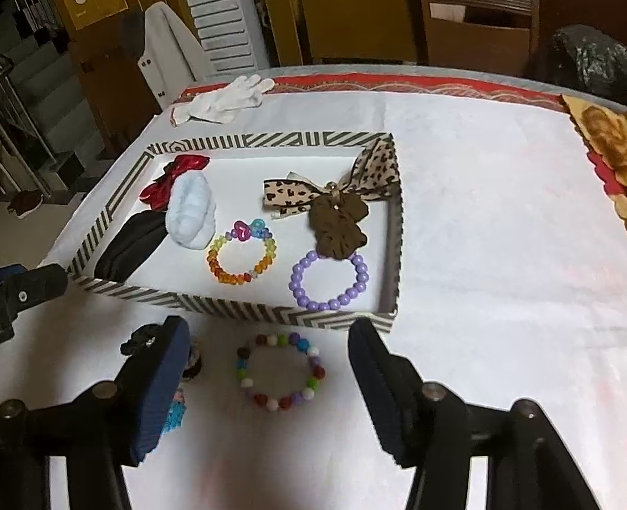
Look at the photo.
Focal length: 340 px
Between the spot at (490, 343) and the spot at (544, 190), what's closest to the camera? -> Between the spot at (490, 343) and the spot at (544, 190), the one that comes first in depth is the spot at (490, 343).
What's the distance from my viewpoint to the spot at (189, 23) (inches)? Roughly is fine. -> The scene depth at the spot at (189, 23) is 36 inches.
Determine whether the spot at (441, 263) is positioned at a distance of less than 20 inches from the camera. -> yes
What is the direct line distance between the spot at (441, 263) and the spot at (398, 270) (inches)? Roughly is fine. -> The Euclidean distance from the spot at (441, 263) to the spot at (398, 270) measures 3 inches.
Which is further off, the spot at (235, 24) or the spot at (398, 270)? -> Given the spot at (235, 24) and the spot at (398, 270), the farther one from the lens is the spot at (235, 24).
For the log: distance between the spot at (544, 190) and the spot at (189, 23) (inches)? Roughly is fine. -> A straight line from the spot at (544, 190) to the spot at (189, 23) would be 46 inches long.
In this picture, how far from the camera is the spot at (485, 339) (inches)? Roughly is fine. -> The estimated depth of the spot at (485, 339) from the camera is 10 inches.
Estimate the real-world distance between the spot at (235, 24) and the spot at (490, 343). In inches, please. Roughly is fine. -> Measured in 3D, the distance from the spot at (235, 24) to the spot at (490, 343) is 46 inches.
